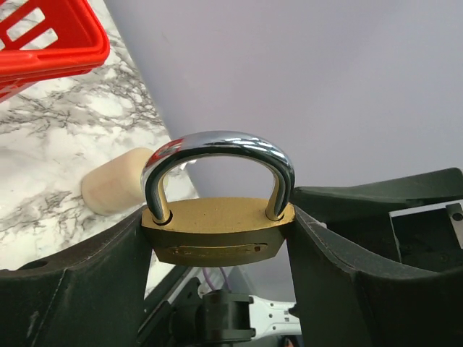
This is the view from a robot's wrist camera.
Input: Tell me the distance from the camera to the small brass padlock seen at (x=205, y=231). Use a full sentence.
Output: From the lens, the small brass padlock seen at (x=205, y=231) is about 11.8 cm away.
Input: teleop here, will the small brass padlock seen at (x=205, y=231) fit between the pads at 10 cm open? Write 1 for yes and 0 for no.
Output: 1
